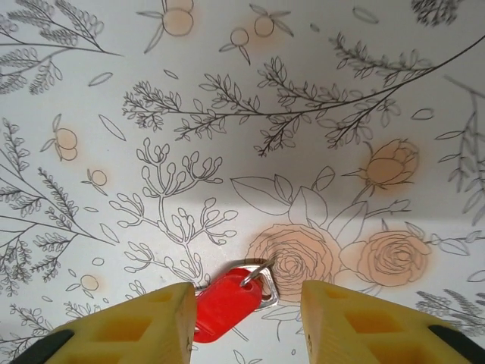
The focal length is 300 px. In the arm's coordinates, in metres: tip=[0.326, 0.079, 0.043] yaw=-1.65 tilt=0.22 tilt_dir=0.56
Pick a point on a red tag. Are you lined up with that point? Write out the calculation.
Red tag: pixel (226, 302)
Spot straight below the gripper: (257, 245)
Gap right in the picture ≈ -0.014 m
Gap up in the picture ≈ -0.025 m
Picture right, in the arm's axes = (cos(yaw), sin(yaw)) = (cos(-1.65), sin(-1.65)) = (-0.079, -0.997)
Picture up, in the arm's axes = (-sin(yaw), cos(yaw)) = (0.997, -0.079)
Move = gap right * picture right + gap up * picture up = -0.014 * (-0.079, -0.997) + (-0.025) * (0.997, -0.079) = (-0.024, 0.016) m
New position = tip + move = (0.326, 0.079) + (-0.024, 0.016) = (0.302, 0.095) m
Distance to move = sqrt((-0.024)^2 + 0.016^2) = 0.029 m
Lined up (within 0.02 m)? 0.029 >= 0.02, so no
